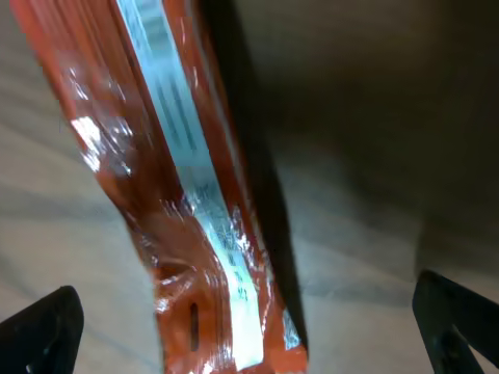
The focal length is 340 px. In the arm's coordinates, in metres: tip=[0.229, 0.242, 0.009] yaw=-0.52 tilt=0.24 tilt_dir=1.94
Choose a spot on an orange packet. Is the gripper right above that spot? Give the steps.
Orange packet: at (174, 178)
Going straight down, the gripper lands at: (243, 293)
Offset right in the image ≈ -0.019 m
Offset up in the image ≈ 0.037 m
Image right, in the arm's axes = (cos(yaw), sin(yaw)) = (cos(-0.52), sin(-0.52)) = (0.868, -0.497)
Image up, in the arm's axes = (-sin(yaw), cos(yaw)) = (0.497, 0.868)
Move = offset right × image right + offset up × image up = -0.019 × (0.868, -0.497) + 0.037 × (0.497, 0.868) = (0.002, 0.042) m
Target = tip + move = (0.229, 0.242) + (0.002, 0.042) = (0.231, 0.284) m
Length of the move = √(0.002² + 0.042²) = 0.042 m
Lined up (within 0.02 m)? 0.042 ≥ 0.02, so no
